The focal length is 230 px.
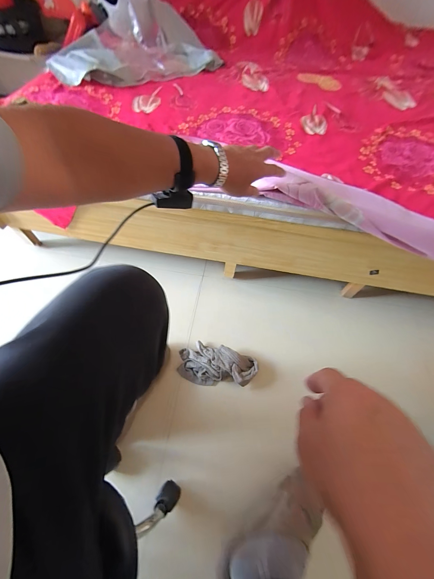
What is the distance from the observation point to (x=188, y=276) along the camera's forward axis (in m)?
0.90

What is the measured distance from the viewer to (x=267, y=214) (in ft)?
1.95

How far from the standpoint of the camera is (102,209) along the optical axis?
685mm

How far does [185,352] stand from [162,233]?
0.38m

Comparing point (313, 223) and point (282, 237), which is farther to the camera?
point (282, 237)

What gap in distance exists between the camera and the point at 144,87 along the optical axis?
34.53 inches

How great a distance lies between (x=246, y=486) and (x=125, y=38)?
5.680ft

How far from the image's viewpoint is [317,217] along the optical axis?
0.58 metres

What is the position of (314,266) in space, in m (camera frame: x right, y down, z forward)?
(0.315, -0.074, 0.752)

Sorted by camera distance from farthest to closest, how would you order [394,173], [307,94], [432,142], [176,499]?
[307,94] → [432,142] → [394,173] → [176,499]

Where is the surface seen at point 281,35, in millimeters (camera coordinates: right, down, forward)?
(315, -1250, 1145)

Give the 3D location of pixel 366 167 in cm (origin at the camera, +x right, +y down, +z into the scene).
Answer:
(44.2, -35.9, 68.7)

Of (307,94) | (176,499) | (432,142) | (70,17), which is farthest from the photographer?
(70,17)

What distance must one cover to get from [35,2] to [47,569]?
2.34m

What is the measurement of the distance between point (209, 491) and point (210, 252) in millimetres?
650

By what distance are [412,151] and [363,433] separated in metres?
0.97

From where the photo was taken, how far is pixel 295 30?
3.773 feet

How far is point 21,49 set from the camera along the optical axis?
4.106 feet

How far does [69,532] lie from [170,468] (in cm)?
38.1

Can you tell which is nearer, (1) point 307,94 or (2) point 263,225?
(2) point 263,225

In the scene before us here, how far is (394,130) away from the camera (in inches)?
31.91

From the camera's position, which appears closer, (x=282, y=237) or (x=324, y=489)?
(x=324, y=489)

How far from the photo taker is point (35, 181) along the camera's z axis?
24.5cm
